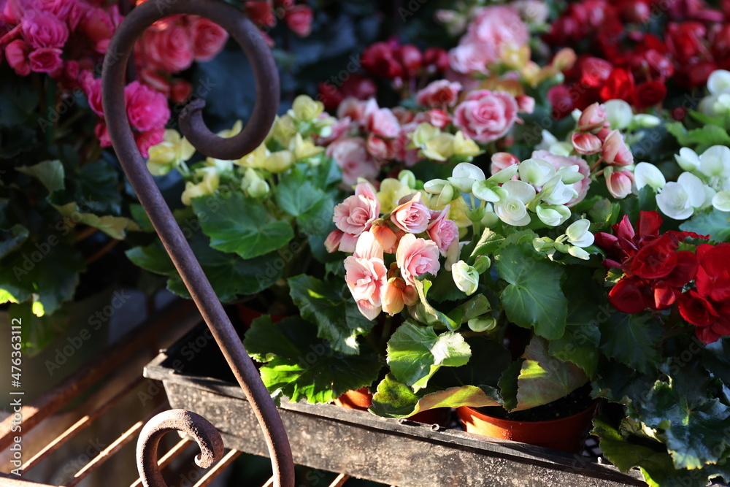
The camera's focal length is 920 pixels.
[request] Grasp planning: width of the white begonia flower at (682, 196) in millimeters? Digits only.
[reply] 47
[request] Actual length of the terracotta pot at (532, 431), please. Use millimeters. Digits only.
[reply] 113
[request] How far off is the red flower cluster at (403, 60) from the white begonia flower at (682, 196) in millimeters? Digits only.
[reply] 543
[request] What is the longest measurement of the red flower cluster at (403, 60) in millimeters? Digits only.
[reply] 122
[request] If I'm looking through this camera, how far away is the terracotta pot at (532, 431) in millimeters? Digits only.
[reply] 821
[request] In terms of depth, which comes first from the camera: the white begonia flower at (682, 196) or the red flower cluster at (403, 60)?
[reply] white begonia flower
